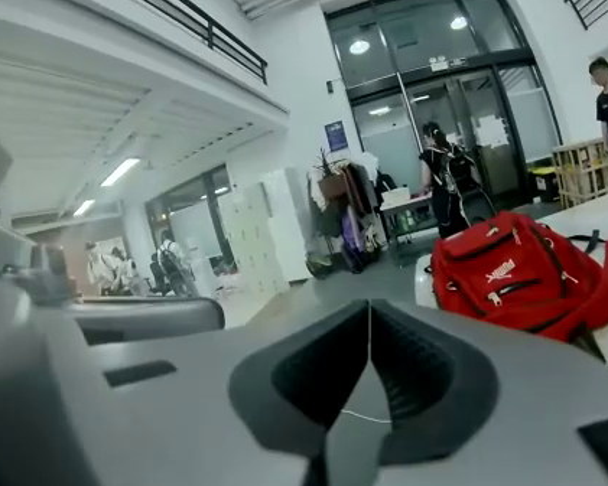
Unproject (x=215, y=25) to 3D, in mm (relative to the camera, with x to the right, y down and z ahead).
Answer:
(-1349, -2595, 1968)

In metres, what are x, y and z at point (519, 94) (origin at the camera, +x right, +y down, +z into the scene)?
(3.303, -2.264, 1.795)

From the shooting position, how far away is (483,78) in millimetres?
1986

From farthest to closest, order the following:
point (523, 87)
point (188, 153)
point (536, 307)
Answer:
1. point (188, 153)
2. point (523, 87)
3. point (536, 307)

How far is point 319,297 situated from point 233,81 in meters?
2.649

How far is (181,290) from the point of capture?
3.654 metres

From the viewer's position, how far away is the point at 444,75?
222.2 centimetres

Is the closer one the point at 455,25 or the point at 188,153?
the point at 455,25

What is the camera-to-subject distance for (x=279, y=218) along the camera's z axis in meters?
3.159

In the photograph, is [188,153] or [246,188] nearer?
[246,188]

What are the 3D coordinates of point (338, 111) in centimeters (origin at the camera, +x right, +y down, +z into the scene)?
(42.6, -189.8, 277.8)

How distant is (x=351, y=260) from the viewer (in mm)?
2770

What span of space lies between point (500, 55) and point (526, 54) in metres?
0.558

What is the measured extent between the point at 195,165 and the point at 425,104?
13.860 ft

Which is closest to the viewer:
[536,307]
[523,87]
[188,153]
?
[536,307]

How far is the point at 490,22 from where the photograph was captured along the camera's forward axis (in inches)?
60.74

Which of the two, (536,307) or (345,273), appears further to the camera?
(345,273)

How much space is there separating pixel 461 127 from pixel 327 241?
106.51 inches

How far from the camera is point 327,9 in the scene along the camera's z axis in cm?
249.3

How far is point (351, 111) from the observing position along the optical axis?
2743mm

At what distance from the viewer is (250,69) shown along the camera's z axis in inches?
105.73

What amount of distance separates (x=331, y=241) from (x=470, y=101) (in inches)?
121.21

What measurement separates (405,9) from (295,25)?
1967 millimetres
